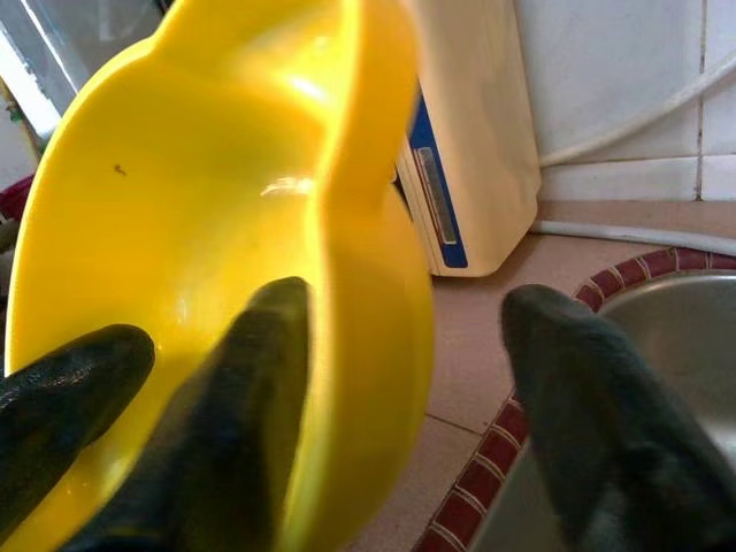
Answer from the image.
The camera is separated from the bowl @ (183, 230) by 0.134 m.
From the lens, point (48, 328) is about 0.122 m away.
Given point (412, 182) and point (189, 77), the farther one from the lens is point (412, 182).
